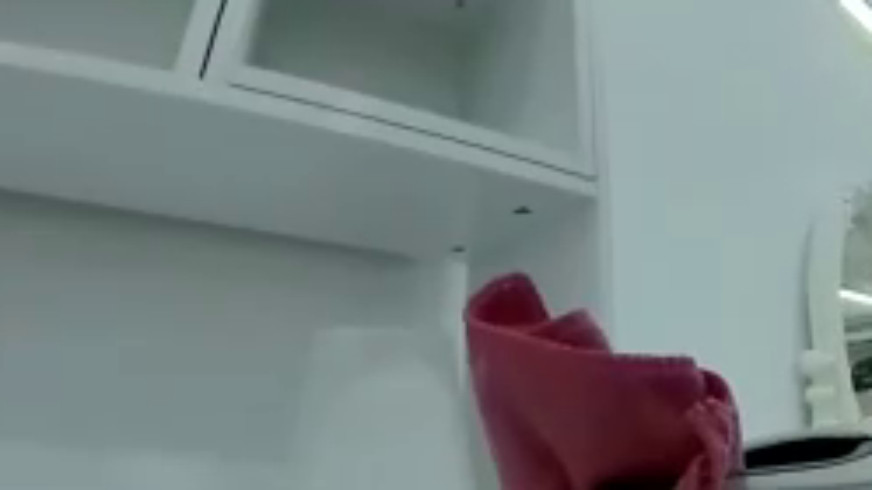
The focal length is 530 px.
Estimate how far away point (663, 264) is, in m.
0.748
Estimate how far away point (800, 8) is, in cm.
125.8
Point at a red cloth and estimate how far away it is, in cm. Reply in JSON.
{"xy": [579, 421], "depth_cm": 15.3}
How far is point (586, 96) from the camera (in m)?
0.414
